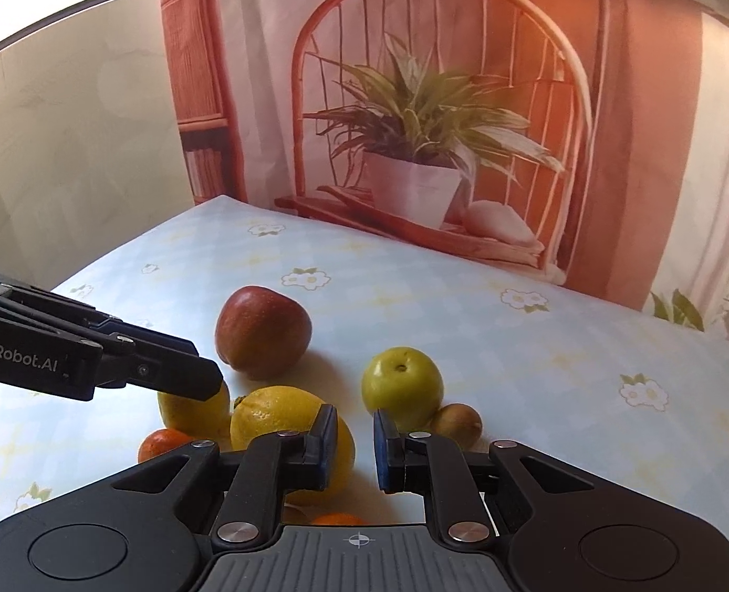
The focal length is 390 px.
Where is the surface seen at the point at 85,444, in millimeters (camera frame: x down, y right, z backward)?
(100, -195, -208)

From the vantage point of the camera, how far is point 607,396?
9.10 inches

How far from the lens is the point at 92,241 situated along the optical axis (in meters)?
0.891

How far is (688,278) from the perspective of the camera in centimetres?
34.2

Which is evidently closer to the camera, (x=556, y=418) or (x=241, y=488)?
(x=241, y=488)

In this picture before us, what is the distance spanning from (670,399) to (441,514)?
0.274m

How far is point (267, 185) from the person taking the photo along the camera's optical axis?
640 millimetres

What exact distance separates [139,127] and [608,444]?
107.6 centimetres

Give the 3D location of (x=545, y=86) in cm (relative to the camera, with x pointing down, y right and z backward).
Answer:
(-22.1, 18.8, -33.6)

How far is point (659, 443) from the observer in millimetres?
192

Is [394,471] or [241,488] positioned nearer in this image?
[241,488]

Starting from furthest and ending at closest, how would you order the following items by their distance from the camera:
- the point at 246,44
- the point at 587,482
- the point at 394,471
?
1. the point at 246,44
2. the point at 394,471
3. the point at 587,482

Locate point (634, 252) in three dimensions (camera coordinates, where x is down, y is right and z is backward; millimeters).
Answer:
(-57, 311, -373)

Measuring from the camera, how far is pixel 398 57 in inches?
15.99

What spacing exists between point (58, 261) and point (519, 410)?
115.8 centimetres

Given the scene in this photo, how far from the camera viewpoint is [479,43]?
0.346m

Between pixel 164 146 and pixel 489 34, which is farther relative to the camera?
pixel 164 146

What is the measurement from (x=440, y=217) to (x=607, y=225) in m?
0.207

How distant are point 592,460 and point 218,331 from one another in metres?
0.252

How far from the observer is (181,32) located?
537 millimetres

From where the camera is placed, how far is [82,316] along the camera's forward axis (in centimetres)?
16.1

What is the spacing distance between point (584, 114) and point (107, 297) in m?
0.540

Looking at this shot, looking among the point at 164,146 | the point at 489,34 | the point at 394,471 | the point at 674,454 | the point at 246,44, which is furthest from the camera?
the point at 164,146
